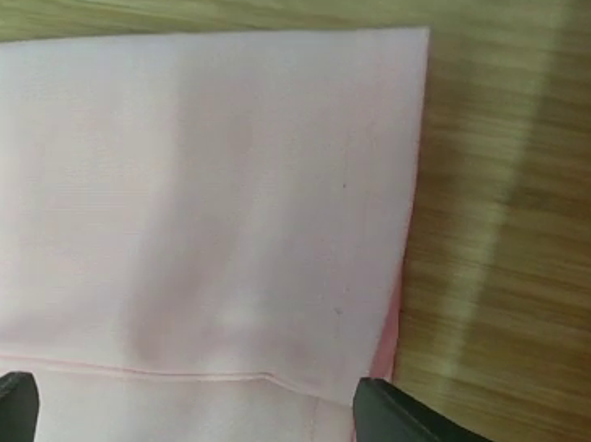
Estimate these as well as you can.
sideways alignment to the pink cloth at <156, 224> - 1.2 centimetres left
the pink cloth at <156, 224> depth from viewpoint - 20.1 centimetres
